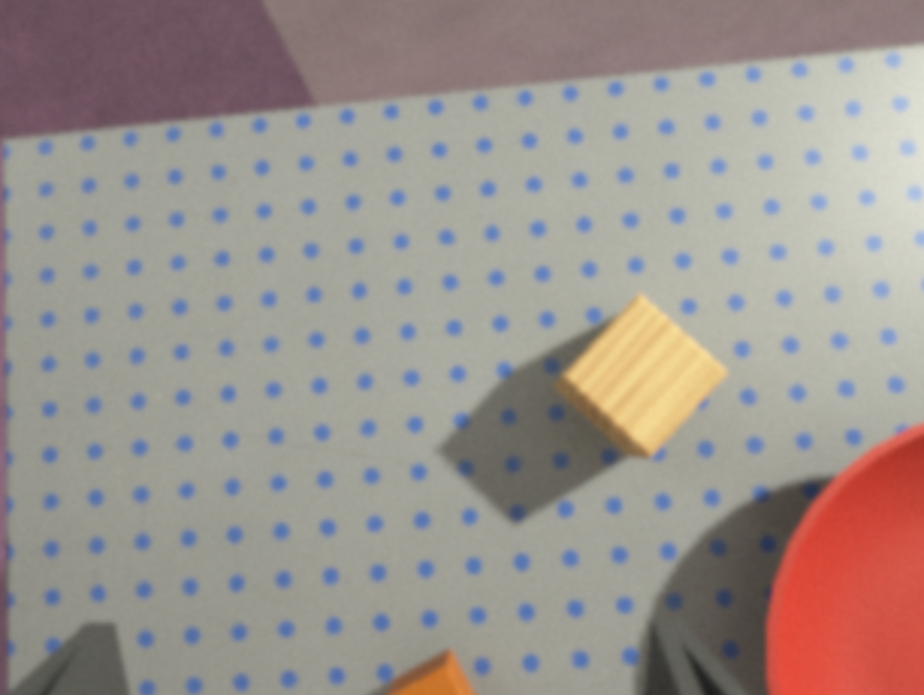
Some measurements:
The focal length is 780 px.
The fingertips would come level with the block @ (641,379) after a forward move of 12.4 cm.
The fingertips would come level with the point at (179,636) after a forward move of 12.2 cm.
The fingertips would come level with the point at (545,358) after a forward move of 16.1 cm.
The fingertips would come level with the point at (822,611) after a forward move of 11.0 cm.
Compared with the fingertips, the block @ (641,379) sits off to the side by 6.6 cm to the right.
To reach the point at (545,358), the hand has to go right.
